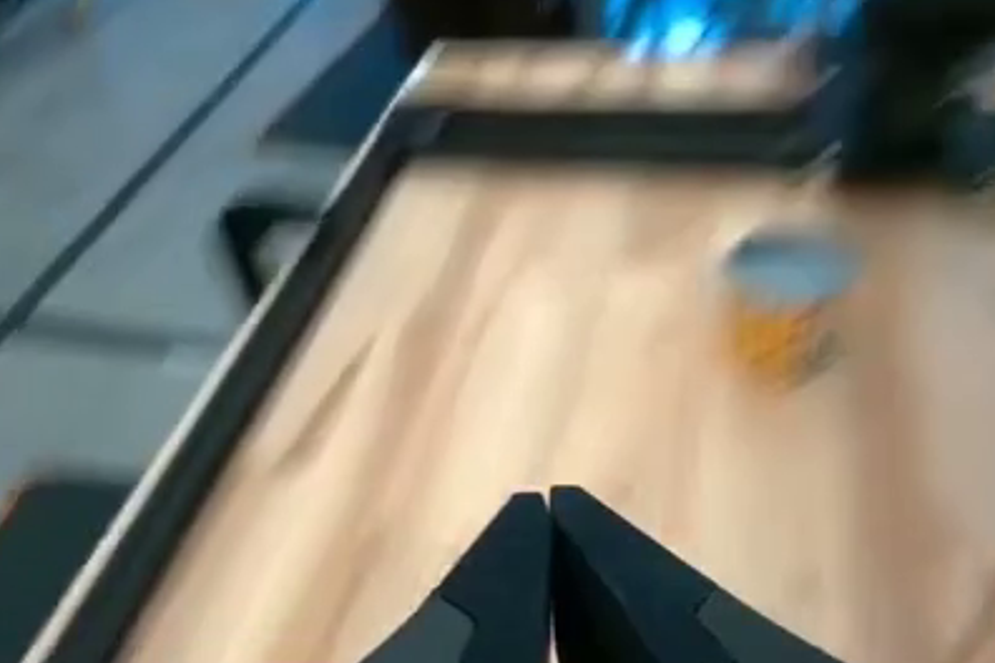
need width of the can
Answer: 5.3 cm
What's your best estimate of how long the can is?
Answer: 8.1 cm
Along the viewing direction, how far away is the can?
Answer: 41.5 cm
